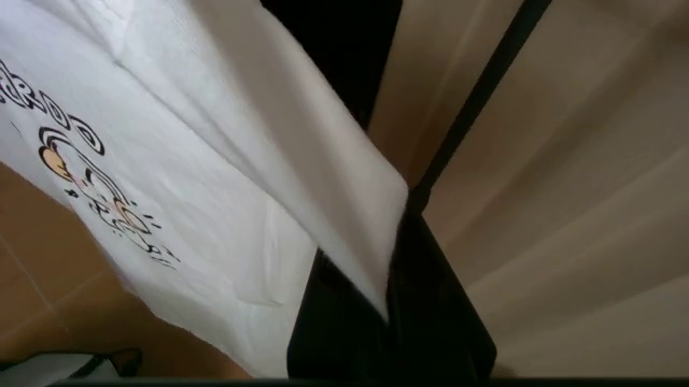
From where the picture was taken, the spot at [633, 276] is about 65.5cm away.
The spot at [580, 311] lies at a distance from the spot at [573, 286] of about 8.0cm.
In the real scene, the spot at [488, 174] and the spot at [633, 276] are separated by 32.9cm, point to point.
